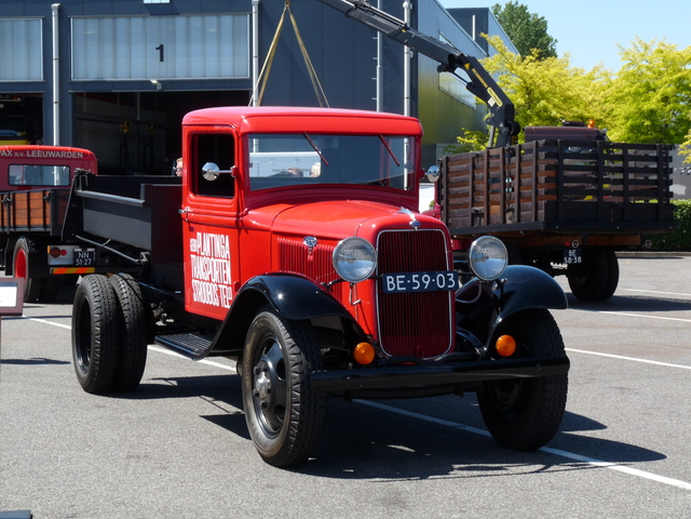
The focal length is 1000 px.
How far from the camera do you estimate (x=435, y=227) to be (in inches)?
231

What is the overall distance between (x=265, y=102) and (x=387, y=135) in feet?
85.1

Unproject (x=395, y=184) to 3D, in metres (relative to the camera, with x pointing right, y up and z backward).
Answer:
(0.36, 0.54, -7.14)

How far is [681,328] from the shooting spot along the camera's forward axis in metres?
12.2

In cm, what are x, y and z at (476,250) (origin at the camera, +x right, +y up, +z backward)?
(80, 6, -611)

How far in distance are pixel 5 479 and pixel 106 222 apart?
3541 mm

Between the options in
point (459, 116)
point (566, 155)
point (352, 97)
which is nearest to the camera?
point (566, 155)

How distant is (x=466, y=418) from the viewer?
22.9 feet

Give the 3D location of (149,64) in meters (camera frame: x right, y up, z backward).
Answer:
(-6.70, 6.66, -34.03)

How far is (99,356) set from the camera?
7.51m

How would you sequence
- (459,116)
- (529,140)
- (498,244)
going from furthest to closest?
1. (459,116)
2. (529,140)
3. (498,244)

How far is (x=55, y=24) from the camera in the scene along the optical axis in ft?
111

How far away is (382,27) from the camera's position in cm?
2006

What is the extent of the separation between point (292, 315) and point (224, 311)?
169cm

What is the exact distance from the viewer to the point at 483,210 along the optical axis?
15.2 m

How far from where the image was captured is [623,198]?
47.5 ft

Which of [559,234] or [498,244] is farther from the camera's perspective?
[559,234]

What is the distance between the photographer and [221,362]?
9.52 meters

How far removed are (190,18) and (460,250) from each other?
2038 centimetres

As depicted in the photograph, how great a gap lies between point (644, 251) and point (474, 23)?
2948 cm

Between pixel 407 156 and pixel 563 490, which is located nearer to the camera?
pixel 563 490

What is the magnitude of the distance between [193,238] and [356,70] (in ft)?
83.9

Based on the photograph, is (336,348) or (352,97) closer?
(336,348)
